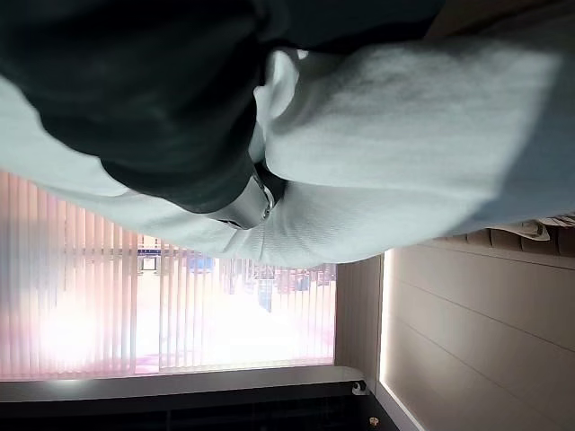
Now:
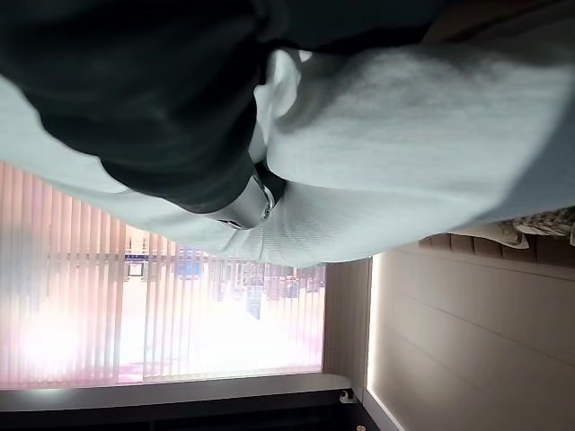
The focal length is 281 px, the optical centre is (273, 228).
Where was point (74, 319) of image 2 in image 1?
[91, 312]
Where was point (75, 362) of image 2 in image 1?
[94, 354]
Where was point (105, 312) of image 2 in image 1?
[121, 306]
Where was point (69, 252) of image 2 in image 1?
[84, 247]
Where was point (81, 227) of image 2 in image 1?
[95, 223]
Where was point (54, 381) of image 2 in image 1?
[74, 372]
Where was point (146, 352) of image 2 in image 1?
[162, 344]
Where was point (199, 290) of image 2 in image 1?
[210, 283]
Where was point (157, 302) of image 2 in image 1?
[171, 295]
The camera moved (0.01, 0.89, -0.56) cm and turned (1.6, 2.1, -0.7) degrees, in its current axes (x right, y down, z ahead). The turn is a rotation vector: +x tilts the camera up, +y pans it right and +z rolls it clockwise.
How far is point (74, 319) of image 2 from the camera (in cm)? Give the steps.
Match in image 1: (91, 312)
Lens distortion: small
Corrected for the turn = (91, 312) rotated by (-1.6, -2.1, 0.7) degrees = (73, 320)
Disparity in x = 73 - 74 = -1 px, too small to triangulate
Depth ≈ 170.2 cm
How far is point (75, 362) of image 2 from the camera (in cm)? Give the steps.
Match in image 1: (94, 354)
Lens distortion: small
Corrected for the turn = (94, 354) rotated by (-1.6, -2.1, 0.7) degrees = (75, 364)
Disparity in y = 364 - 362 = 2 px, too small to triangulate
Depth ≈ 170.9 cm
